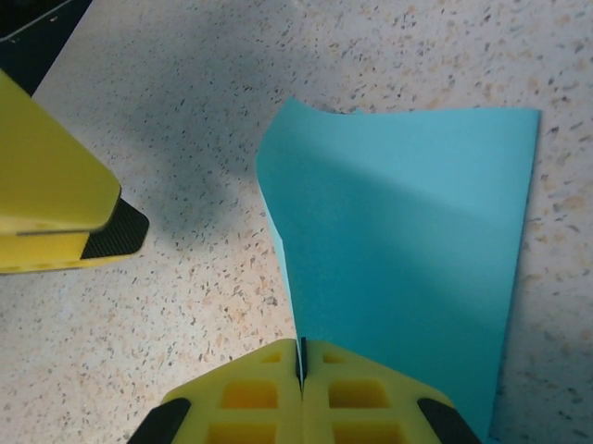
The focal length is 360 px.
* **the worktop at column 184, row 277 / point column 306, row 221 distance (m):** 0.07
* **range point column 307, row 55 to point column 26, row 225 (m):** 0.16
* **point column 306, row 221 observed depth (m):** 0.15
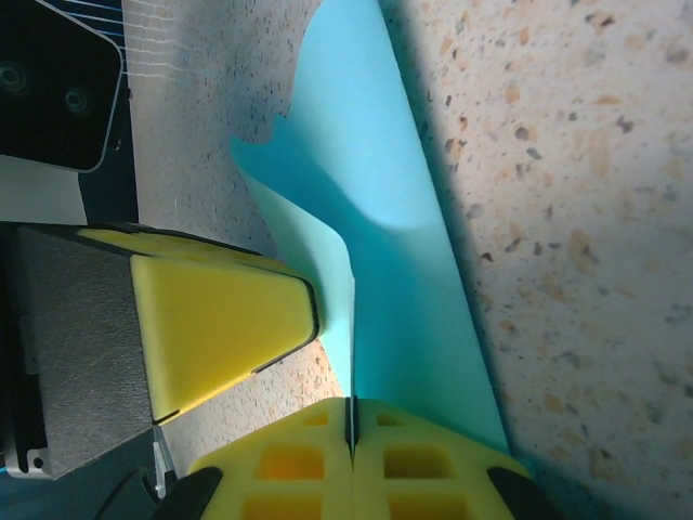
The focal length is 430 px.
* **point column 178, row 217 / the sheet at column 379, row 217 distance (m):** 0.28
* **range point column 285, row 271 to point column 526, row 300 (m):** 0.06
* **the sheet at column 379, row 217 observed depth (m):** 0.09
